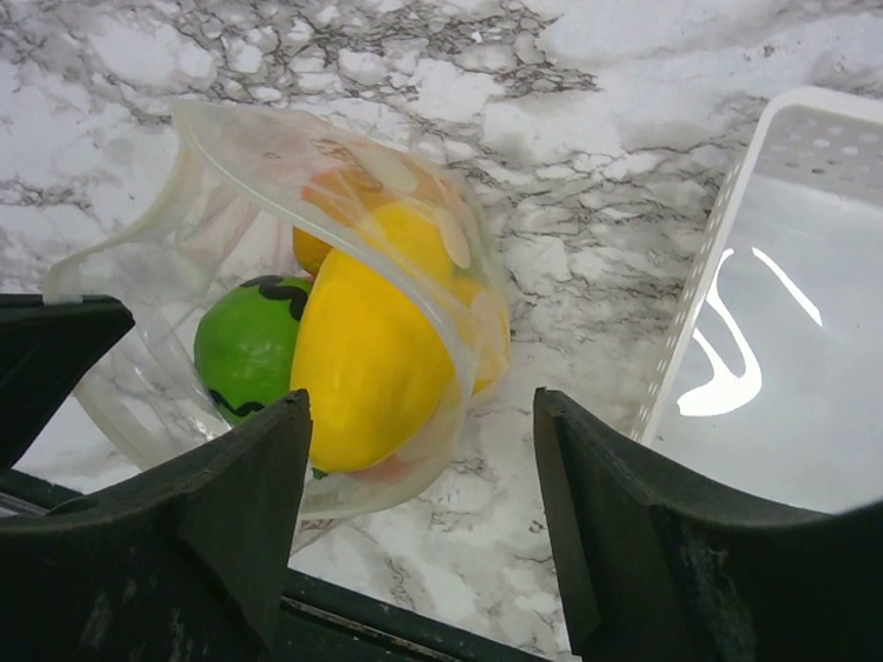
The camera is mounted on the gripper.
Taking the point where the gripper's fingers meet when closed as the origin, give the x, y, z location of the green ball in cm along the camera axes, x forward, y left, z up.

(8.8, 8.2, 2.0)

